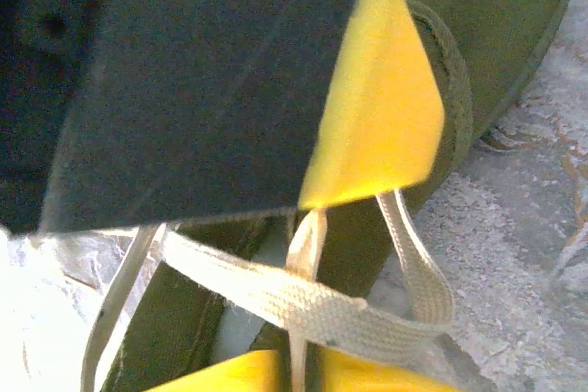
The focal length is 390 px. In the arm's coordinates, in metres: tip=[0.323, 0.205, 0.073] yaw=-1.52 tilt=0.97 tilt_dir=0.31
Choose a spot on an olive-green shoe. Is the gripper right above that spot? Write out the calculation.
Olive-green shoe: at (486, 29)
Where the gripper would land: (357, 384)
Error right in the image ≈ 0.065 m
Error up in the image ≈ 0.102 m
Image right, in the arm's axes = (cos(yaw), sin(yaw)) = (cos(-1.52), sin(-1.52)) = (0.051, -0.999)
Image up, in the arm's axes = (-sin(yaw), cos(yaw)) = (0.999, 0.051)
Move = error right × image right + error up × image up = 0.065 × (0.051, -0.999) + 0.102 × (0.999, 0.051) = (0.105, -0.060) m
Goal = tip + move = (0.323, 0.205) + (0.105, -0.060) = (0.428, 0.145) m
Length of the move = √(0.105² + (-0.060)²) = 0.121 m
Lined up (within 0.02 m)? 0.121 ≥ 0.02, so no
